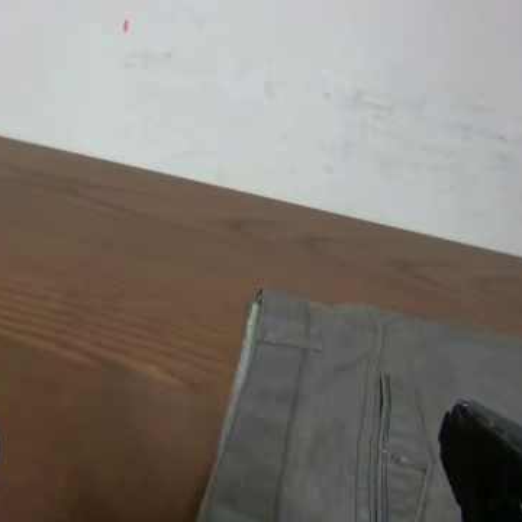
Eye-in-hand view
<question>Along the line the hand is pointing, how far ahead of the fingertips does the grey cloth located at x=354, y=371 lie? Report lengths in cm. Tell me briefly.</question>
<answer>21.8 centimeters forward.</answer>
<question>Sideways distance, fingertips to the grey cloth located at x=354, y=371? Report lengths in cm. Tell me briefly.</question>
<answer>Should be 10.3 centimeters right.</answer>
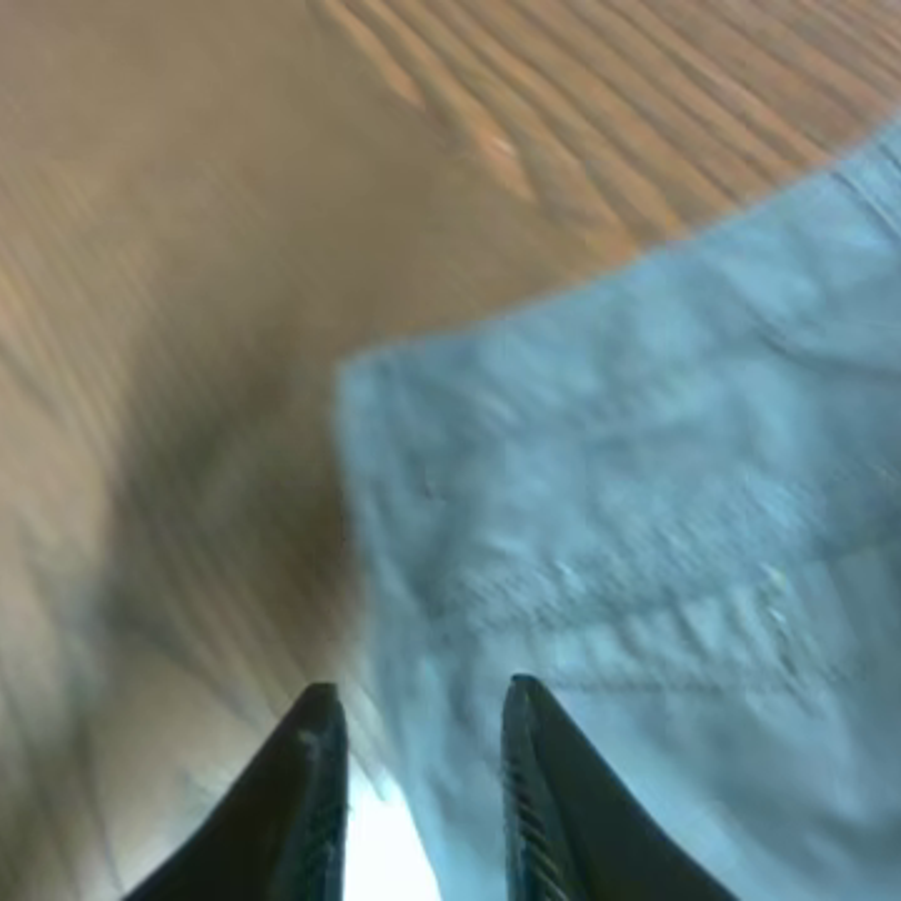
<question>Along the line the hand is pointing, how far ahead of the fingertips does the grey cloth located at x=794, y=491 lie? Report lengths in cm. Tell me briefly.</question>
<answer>12.5 centimeters forward.</answer>
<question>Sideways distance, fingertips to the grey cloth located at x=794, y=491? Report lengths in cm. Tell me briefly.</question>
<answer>Should be 10.2 centimeters right.</answer>
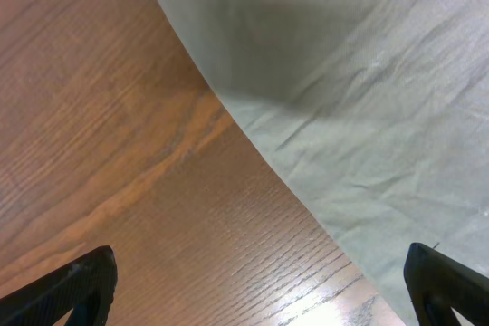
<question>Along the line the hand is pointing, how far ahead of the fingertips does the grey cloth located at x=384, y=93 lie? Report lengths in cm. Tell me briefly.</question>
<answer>14.0 centimeters forward.</answer>
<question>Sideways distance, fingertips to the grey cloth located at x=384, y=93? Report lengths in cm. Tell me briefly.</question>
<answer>Should be 8.9 centimeters right.</answer>
